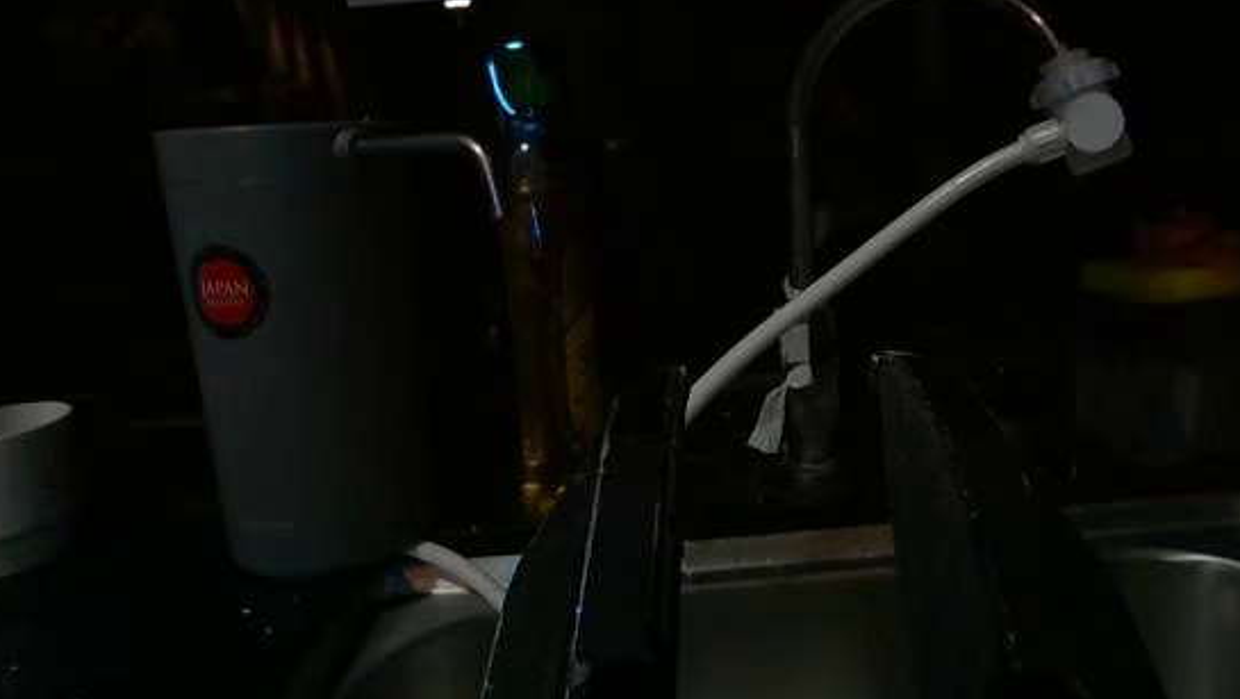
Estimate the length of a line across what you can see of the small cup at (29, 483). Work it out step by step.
Real size ≈ 10.1 cm
Opposite edges: (29, 404), (29, 568)
Apparent size = 568 − 404 = 164 px
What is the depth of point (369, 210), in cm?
46.2
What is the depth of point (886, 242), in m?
0.431
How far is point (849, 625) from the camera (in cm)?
47.2
